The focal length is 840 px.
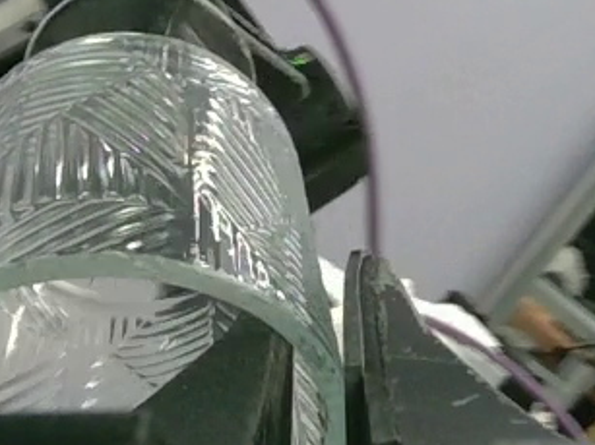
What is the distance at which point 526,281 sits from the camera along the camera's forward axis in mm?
869

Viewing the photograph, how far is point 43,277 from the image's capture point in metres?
0.111

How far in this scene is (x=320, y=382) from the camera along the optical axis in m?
0.117

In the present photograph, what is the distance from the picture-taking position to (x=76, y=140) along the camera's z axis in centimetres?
12.9

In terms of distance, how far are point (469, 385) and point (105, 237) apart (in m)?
0.051

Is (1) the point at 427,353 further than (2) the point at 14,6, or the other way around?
(2) the point at 14,6

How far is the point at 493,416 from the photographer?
0.264 ft

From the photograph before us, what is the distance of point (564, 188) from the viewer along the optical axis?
33.31 inches

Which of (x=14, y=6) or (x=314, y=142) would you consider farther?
(x=314, y=142)

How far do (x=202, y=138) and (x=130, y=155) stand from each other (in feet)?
0.042

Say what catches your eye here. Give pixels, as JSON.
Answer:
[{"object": "patterned wine glass", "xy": [117, 186]}]

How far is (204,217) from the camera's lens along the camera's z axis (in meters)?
0.119

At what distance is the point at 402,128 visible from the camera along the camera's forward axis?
790mm

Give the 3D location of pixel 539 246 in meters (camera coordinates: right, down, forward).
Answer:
(0.249, 0.024, 0.852)

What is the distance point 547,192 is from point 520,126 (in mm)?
82

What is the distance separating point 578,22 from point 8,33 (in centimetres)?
59.7

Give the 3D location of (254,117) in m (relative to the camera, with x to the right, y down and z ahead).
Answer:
(-0.007, -0.019, 0.147)
